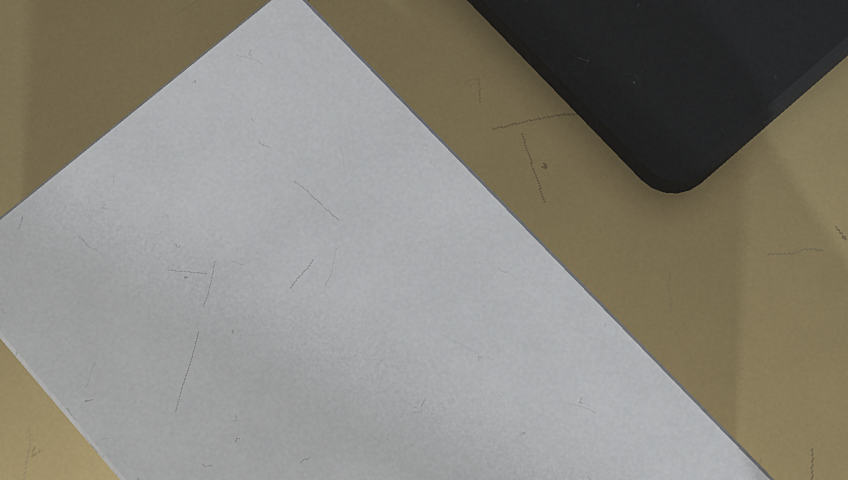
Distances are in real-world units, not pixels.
Tell me the distance between the spot at pixel <41, 395> and the spot at pixel <704, 139>. Roughly is fine. Tell me briefly.

They're about 152 mm apart.

Under 100 mm from the camera, the spot at pixel <704, 139>?

Nope.

The spot at pixel <308, 394> is how far from the camera? Roughly is fine. Tell me briefly.

About 256 mm from the camera.

Is the spot at pixel <41, 395> in front of the spot at pixel <30, 366>, as seen from the camera?

Nope.

In this photo, does the spot at pixel <32, 180> lie less than 700 mm from the point the shot was taken from?

Yep.

In three-dimensional space, how far apart are the spot at pixel <30, 366> and the spot at pixel <308, 394>? Roughly is fine. Tell me briefly.

49 mm

How far apart, point to point, are the spot at pixel <349, 251> and the spot at pixel <32, 180>? Roughly is fine. Tell me briefly.

About 97 mm apart.

